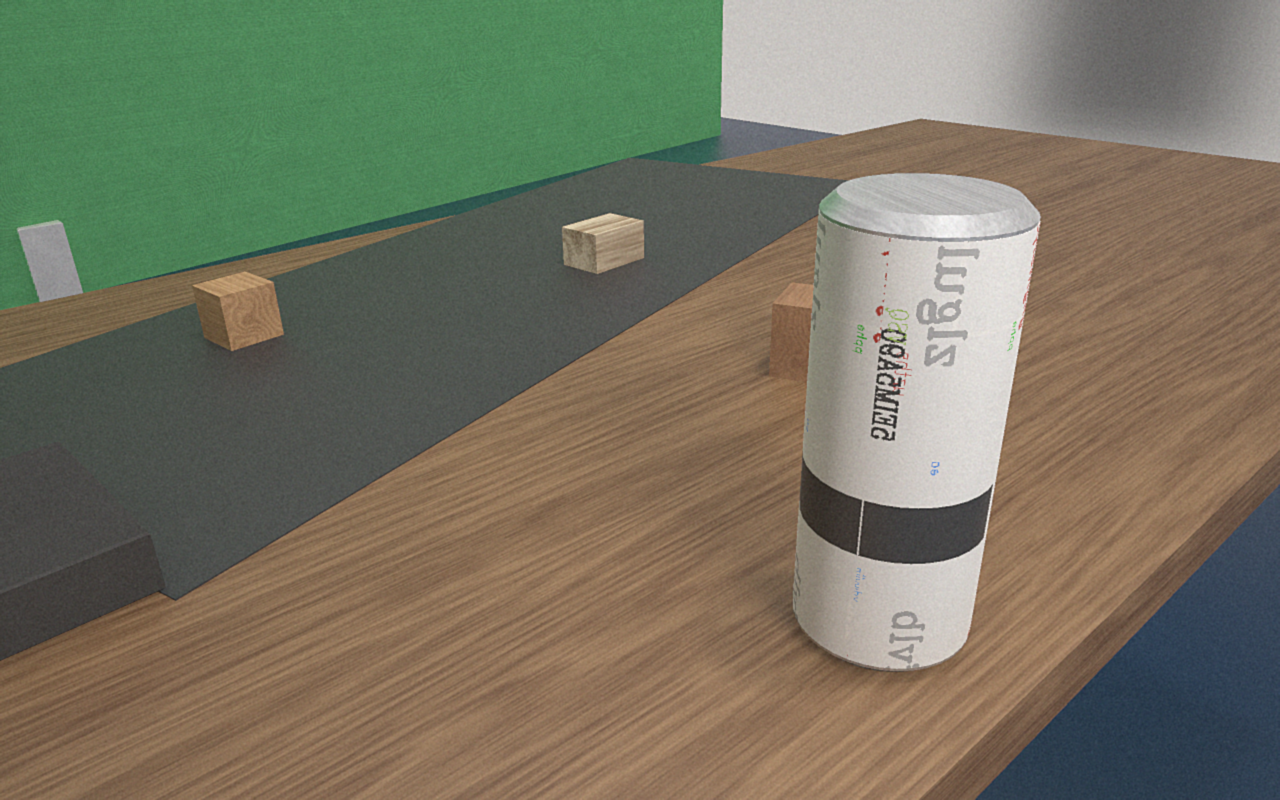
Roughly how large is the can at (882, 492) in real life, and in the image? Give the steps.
Physical size ≈ 13.7 cm
Endpoints: (854, 664), (936, 174)
Apparent size = √((936 − 854)² + (664 − 174)²) = 497 px
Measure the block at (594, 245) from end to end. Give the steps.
Physical size ≈ 5.6 cm
Endpoints: (563, 254), (643, 232)
Apparent size = √((643 − 563)² + (254 − 232)²) = 83 px
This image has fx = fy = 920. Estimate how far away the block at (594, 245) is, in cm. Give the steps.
Distance from the camera = focal length × physical size / apparent size = 920 × 5.6 / 83 = 62.1 cm
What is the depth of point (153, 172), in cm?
323.6
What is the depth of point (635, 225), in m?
0.620
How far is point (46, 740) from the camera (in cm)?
25.0
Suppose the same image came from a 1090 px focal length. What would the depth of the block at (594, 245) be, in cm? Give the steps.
Distance from the camera = focal length × physical size / apparent size = 1090 × 5.6 / 83 = 73.5 cm
